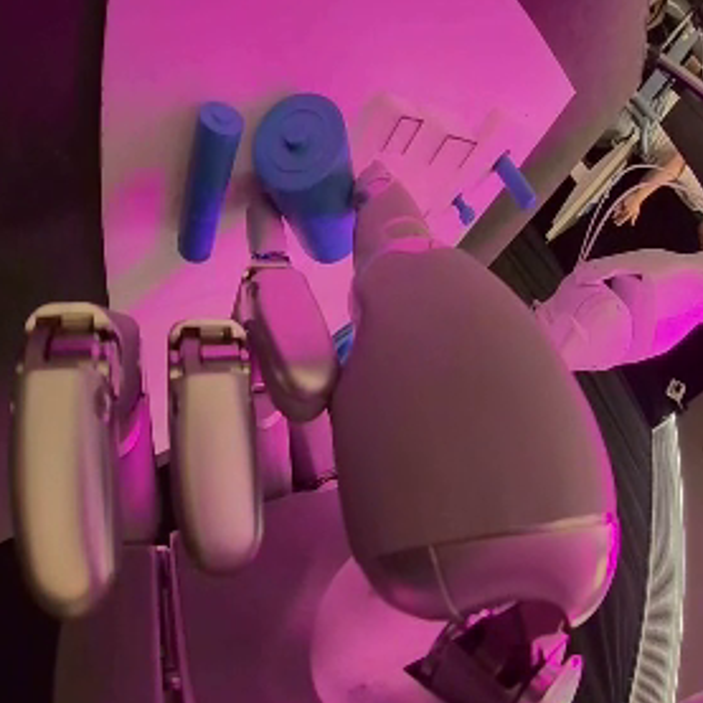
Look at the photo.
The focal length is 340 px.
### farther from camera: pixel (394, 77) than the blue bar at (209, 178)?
yes

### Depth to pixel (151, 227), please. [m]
0.110 m

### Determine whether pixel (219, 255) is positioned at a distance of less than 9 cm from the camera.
no

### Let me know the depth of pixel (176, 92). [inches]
3.1 in

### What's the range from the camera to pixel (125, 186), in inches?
3.6 in

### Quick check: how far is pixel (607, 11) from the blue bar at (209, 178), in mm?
343 mm

